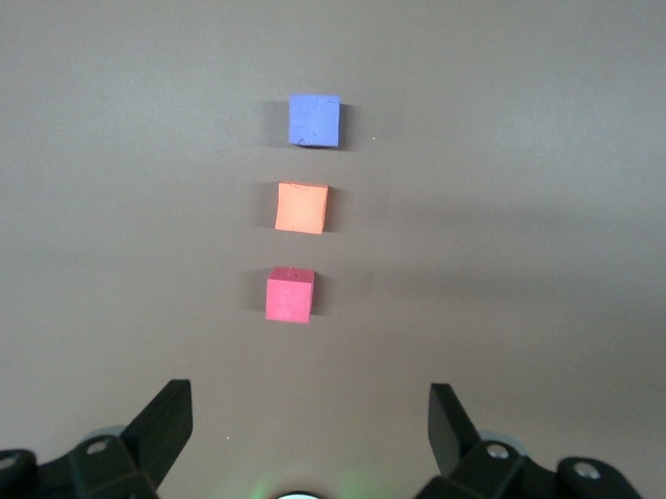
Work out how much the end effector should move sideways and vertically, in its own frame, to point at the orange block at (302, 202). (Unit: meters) left: 0.033 meters, up: 0.097 meters
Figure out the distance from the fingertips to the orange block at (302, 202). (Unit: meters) 0.374 meters
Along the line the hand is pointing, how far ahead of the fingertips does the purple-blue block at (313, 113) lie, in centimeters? 34.7 centimeters
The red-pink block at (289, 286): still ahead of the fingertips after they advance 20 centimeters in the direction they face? yes
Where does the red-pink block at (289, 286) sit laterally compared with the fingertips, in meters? left: 0.053 meters
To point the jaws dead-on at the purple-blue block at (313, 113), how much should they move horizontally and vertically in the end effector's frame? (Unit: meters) left: 0.018 meters, up: 0.204 meters
